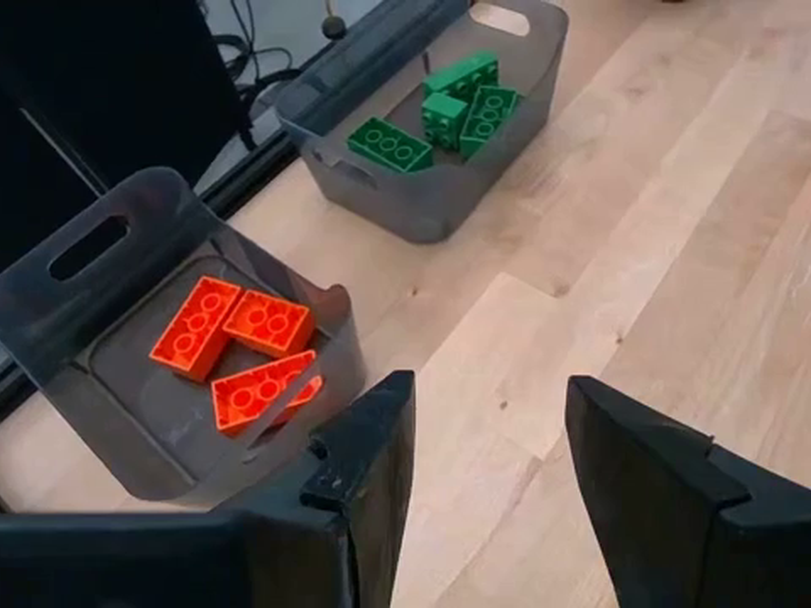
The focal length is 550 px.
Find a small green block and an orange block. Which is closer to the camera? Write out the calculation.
Small green block: pixel (457, 81), depth ≈ 43.0 cm
Orange block: pixel (190, 345), depth ≈ 34.6 cm
Comparison: 34.6 < 43.0
Answer: orange block
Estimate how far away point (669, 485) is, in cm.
6.5
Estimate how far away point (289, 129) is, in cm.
37.2
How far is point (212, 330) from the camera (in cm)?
34.1
